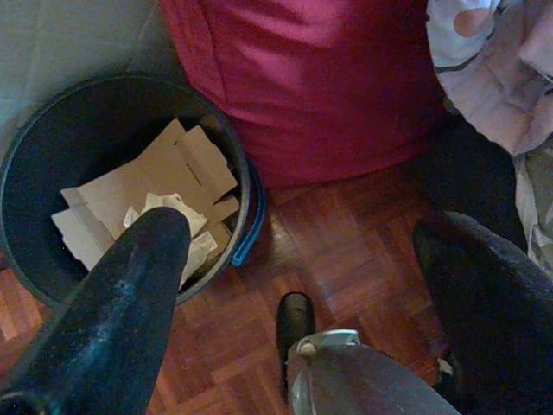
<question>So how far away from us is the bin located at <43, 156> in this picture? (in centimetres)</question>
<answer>37.3 centimetres.</answer>
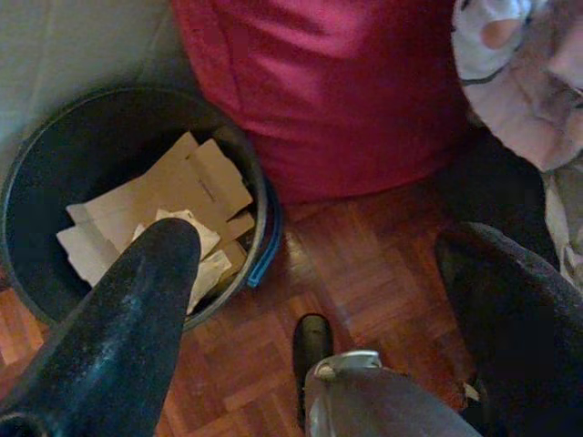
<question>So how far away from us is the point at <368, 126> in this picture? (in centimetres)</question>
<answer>35.8 centimetres.</answer>
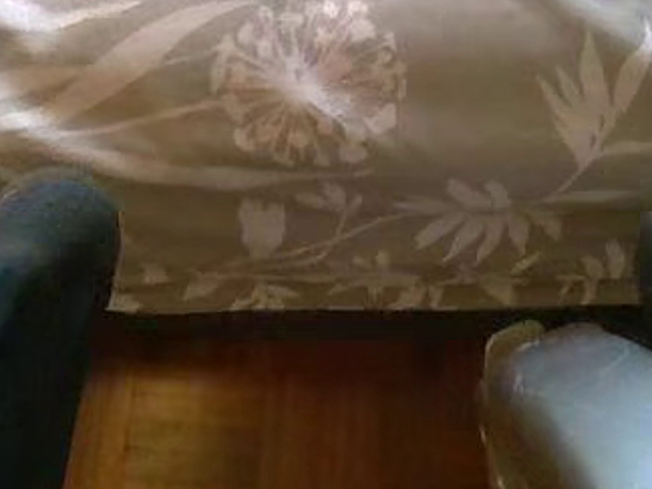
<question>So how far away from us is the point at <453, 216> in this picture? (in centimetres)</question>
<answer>31.2 centimetres.</answer>
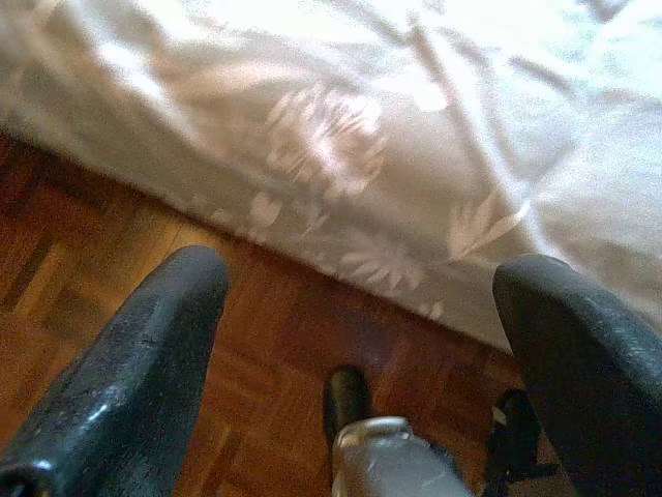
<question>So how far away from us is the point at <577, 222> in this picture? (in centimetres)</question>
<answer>18.7 centimetres.</answer>
